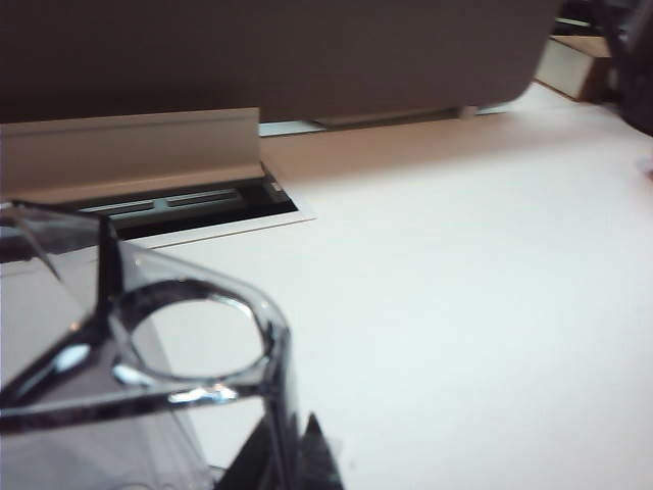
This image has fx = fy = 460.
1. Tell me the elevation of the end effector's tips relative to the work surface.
About 14.5 cm
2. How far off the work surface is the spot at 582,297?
About 0.0 cm
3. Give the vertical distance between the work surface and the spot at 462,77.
About 6.2 cm
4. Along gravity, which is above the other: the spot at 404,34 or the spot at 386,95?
The spot at 404,34
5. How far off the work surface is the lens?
About 23.3 cm
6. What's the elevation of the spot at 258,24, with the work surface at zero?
About 12.4 cm
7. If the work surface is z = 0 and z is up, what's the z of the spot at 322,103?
About 4.1 cm
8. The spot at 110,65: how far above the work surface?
About 8.9 cm
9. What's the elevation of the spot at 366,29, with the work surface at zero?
About 12.0 cm
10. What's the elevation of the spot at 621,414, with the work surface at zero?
About 0.0 cm
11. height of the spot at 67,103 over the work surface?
About 5.7 cm
